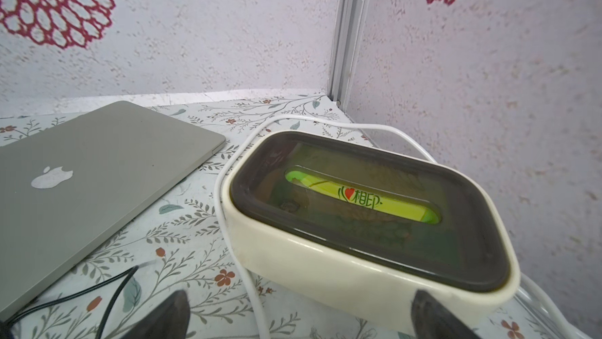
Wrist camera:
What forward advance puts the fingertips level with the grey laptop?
0.106 m.
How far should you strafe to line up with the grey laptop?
Left: 0.231 m.
